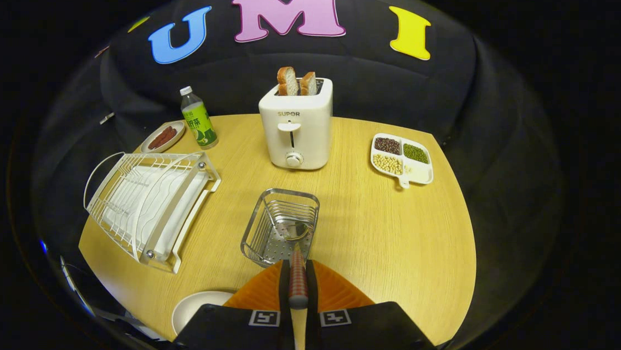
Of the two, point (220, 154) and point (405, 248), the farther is point (220, 154).
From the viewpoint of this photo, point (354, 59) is 45.5 cm away.
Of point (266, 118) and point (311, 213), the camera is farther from point (266, 118).
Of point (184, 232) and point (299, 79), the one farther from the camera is point (299, 79).
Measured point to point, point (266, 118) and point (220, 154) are 20.4 cm apart.
